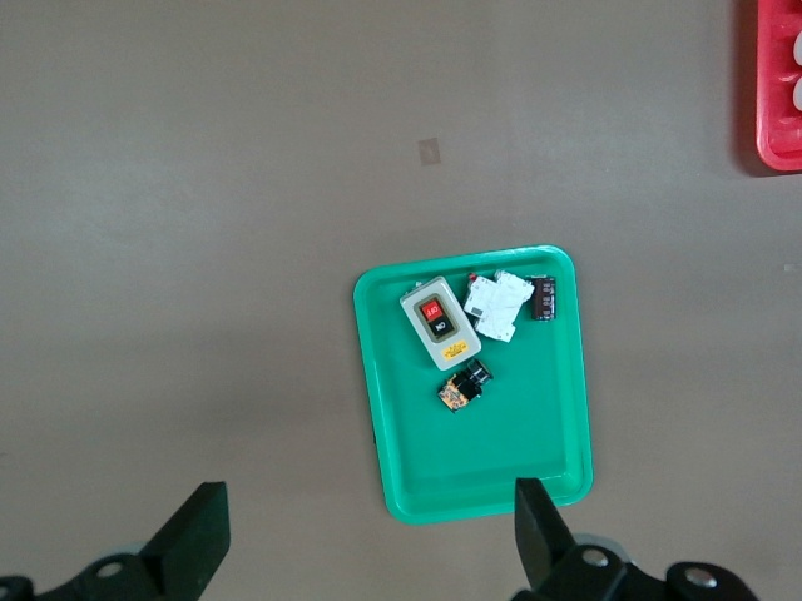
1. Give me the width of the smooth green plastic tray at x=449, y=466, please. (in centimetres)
26.4 centimetres
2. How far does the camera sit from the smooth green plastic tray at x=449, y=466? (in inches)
24.8 inches
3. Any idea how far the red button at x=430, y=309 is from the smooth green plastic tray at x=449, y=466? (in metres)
0.221 metres
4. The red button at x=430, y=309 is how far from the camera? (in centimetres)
55.2 centimetres
